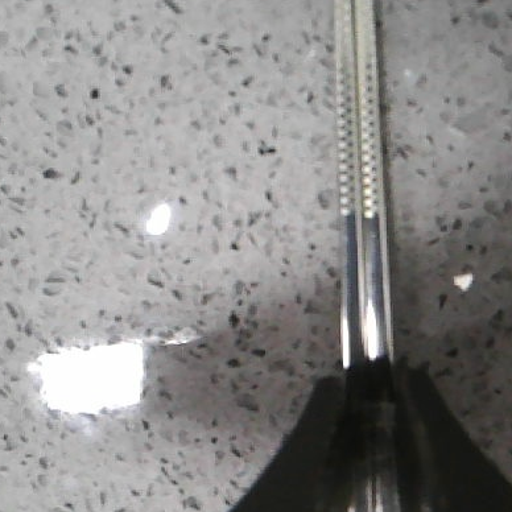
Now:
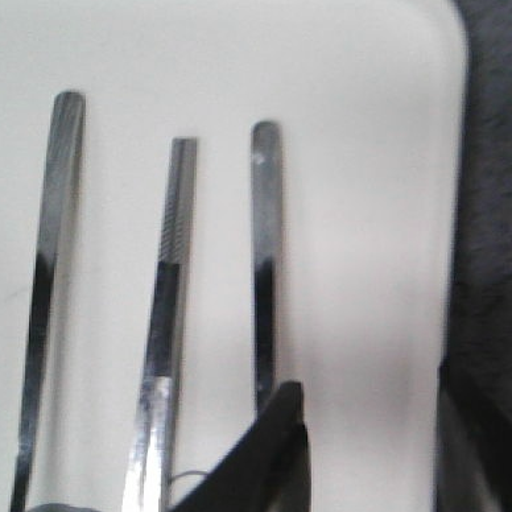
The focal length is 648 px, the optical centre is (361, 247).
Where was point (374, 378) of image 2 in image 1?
out of view
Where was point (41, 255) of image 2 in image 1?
out of view
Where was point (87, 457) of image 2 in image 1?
out of view
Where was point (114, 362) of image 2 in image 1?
out of view
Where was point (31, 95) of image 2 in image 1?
out of view
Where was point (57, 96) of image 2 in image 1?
out of view
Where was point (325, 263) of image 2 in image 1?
out of view
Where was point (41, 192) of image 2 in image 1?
out of view
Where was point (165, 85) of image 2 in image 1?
out of view
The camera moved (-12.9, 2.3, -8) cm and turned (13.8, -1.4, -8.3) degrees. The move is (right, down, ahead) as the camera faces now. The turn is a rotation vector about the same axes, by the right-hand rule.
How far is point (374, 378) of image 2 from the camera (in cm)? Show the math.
Same point in image 1: out of view, so can't triangulate
Depth by eye ≈ 20.1 cm
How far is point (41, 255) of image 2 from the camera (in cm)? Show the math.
Same point in image 1: out of view, so can't triangulate
Depth by eye ≈ 21.1 cm
